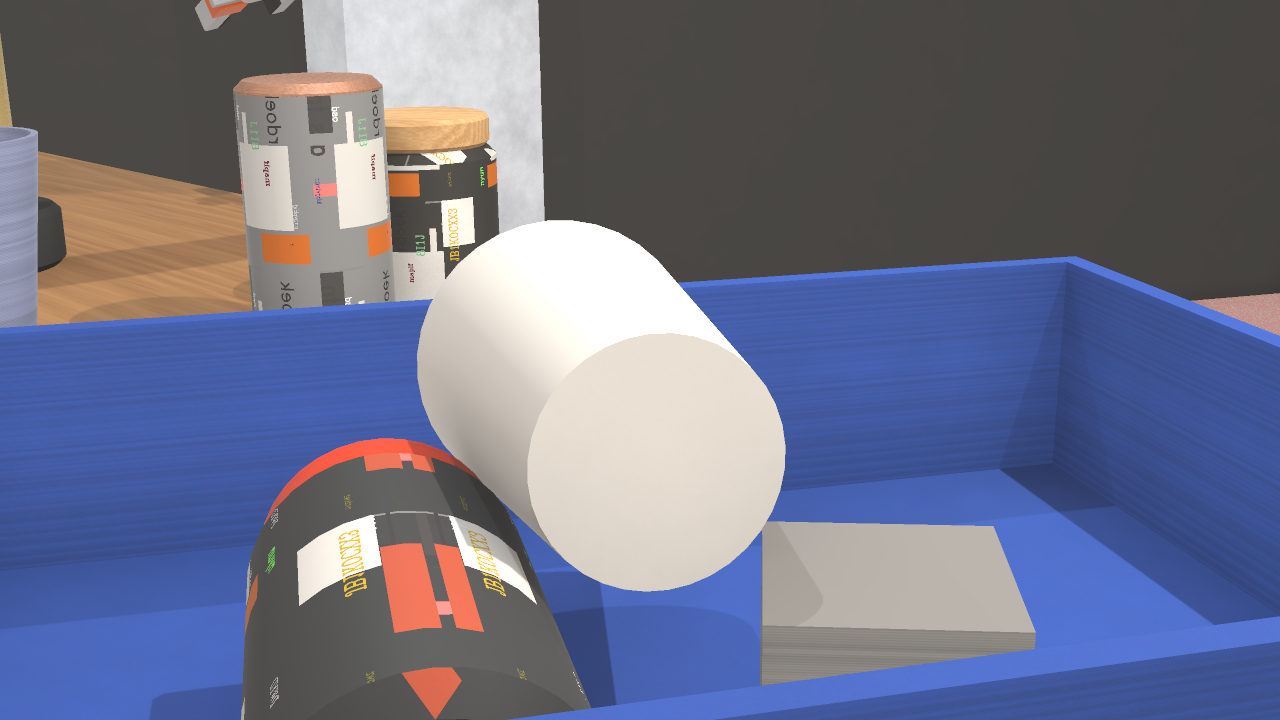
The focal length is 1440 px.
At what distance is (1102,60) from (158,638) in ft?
10.57

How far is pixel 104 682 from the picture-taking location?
14.19 inches

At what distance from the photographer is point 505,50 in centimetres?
203.0

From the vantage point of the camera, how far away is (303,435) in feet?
1.43

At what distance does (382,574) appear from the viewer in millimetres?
267

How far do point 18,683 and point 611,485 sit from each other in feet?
0.57

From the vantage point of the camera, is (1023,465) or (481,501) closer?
(481,501)

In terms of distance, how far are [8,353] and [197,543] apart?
0.08 meters

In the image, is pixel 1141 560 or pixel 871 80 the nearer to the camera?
pixel 1141 560

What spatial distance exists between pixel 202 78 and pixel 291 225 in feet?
7.55

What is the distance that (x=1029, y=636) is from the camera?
27.1 cm

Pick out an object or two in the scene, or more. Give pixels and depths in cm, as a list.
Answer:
- jar [397,598]: 25.7 cm

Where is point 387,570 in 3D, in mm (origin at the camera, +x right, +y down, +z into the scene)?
(-47, 39, 269)

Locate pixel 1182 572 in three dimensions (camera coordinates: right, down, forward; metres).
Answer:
(0.157, 0.061, 0.416)

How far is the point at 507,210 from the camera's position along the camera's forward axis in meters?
2.09

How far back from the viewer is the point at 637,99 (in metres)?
3.02

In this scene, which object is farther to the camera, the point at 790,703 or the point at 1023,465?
the point at 1023,465

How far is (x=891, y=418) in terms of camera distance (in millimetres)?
483
